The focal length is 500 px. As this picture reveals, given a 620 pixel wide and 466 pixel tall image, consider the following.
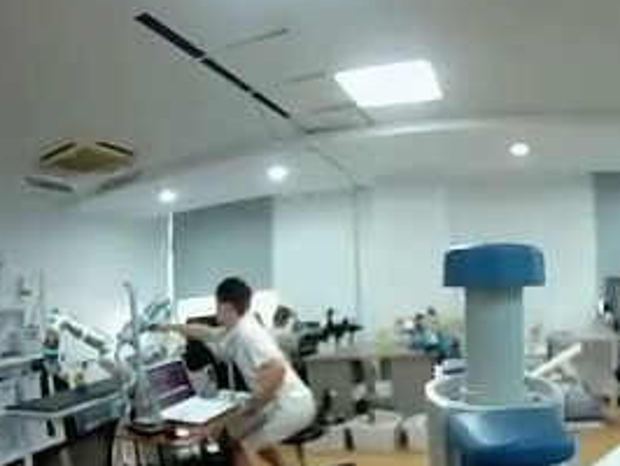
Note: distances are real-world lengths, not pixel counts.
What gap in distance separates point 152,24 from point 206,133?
178.5 centimetres

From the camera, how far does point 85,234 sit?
5480mm

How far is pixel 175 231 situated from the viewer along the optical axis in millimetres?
6634

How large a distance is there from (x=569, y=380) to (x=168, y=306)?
2858 millimetres

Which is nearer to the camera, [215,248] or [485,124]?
[485,124]

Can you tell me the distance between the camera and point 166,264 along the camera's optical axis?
675.0 centimetres

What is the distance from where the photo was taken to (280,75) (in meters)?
3.089

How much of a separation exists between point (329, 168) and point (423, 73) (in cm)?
214.3

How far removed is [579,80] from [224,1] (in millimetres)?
2296

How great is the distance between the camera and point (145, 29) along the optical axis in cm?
233.9

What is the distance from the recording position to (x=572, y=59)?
2.636 metres

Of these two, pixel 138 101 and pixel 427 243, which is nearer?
pixel 138 101

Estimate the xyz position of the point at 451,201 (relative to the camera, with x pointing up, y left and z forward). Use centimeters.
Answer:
(35.9, -151.7, 527.9)

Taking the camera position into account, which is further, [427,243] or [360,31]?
[427,243]

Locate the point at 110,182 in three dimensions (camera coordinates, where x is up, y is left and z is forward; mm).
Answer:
(590, 2064, 4767)

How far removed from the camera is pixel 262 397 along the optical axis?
2.548m

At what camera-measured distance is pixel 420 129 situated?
386.9cm

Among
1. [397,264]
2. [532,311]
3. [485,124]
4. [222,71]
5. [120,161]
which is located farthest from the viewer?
[397,264]

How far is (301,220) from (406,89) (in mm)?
2862

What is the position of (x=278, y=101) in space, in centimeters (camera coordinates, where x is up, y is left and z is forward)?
(94.3, 27.5, 351.5)

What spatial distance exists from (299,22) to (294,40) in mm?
202

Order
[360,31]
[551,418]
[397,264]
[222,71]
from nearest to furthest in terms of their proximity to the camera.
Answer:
[551,418] < [360,31] < [222,71] < [397,264]

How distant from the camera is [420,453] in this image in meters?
3.448
